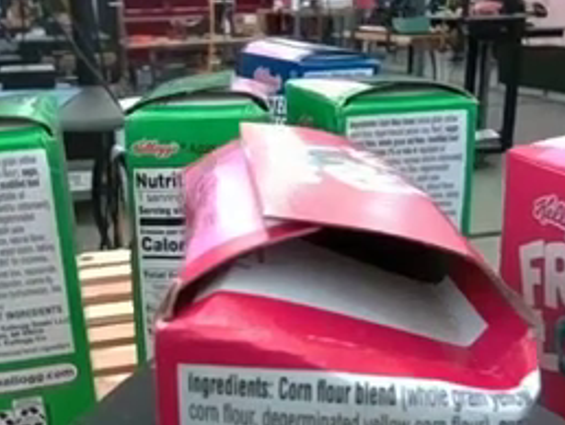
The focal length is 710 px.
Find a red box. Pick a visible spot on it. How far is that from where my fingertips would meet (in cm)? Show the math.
Where the fingertips would meet: pixel (297, 371), depth ≈ 10.9 cm
Red box: pixel (336, 423), depth ≈ 7.0 cm
Ahead = object depth - fingertip depth = 7.0 - 10.9 = -3.9 cm
Right of the fingertips ≈ 0.0 cm
Down from the fingertips ≈ -0.1 cm
Distance = √(ahead² + right² + down²) = √((-3.9)² + 0.0² + (-0.1)²) = 3.9 cm
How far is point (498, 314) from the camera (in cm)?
7.7
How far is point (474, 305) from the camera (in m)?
0.08
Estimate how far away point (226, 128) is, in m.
0.18
